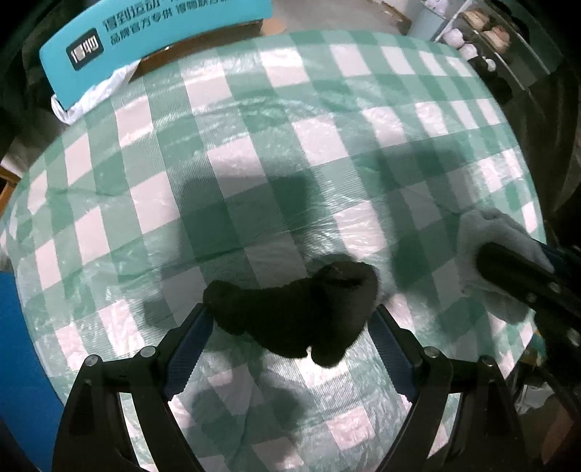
1. Depth of pixel (467, 249) from the viewer? No need to be exact.
15 centimetres.
2. What's the distance to pixel (292, 60) from the camera position? No need to be exact.
13 centimetres.
3. Point to a green-and-white checked table cover, then give the depth in centimeters. It may not be in the frame, in which case answer "skip".
(254, 153), 13 centimetres
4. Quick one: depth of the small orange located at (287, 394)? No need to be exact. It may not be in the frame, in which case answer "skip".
skip
